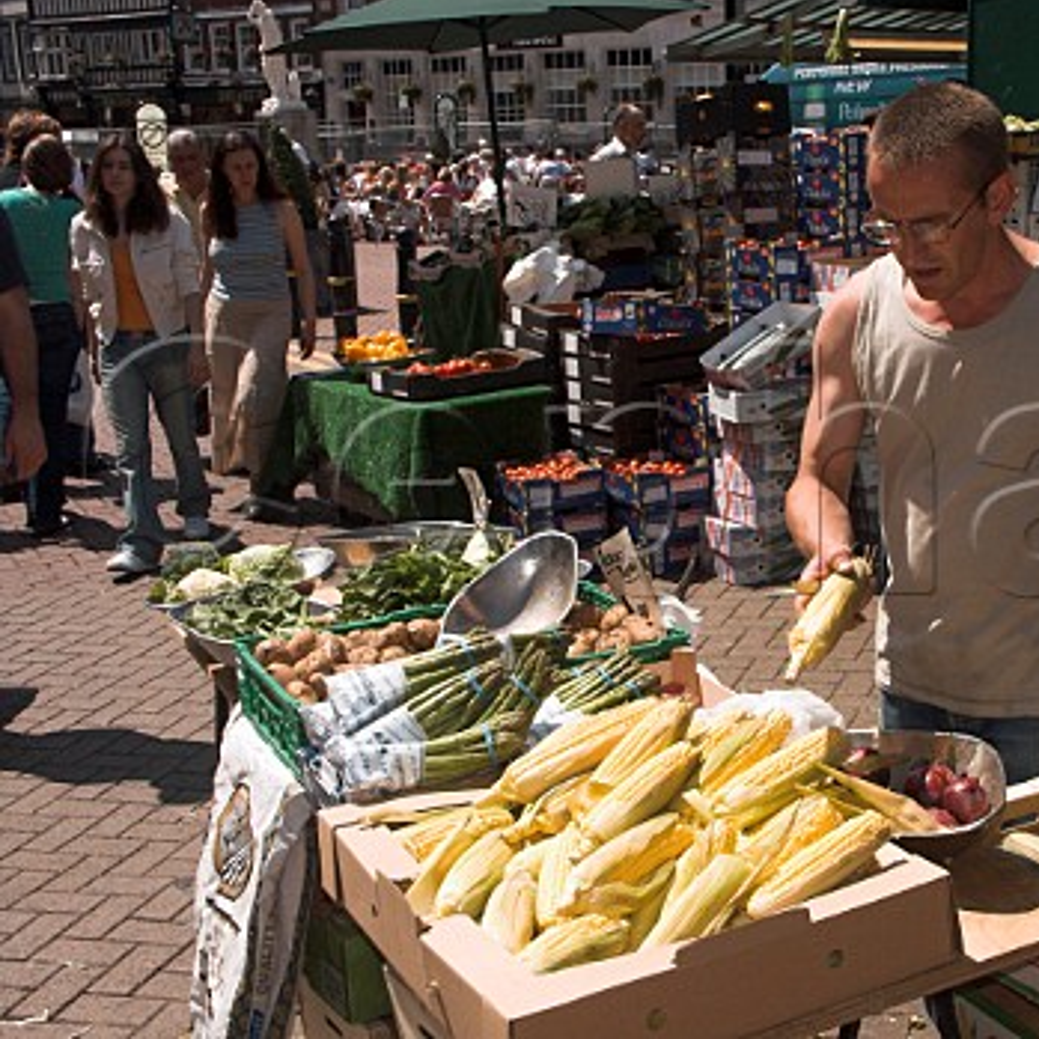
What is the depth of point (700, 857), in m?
2.418
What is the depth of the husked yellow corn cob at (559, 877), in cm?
237.1
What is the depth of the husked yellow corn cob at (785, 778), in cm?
259.0
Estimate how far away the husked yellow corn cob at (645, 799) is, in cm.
252.7
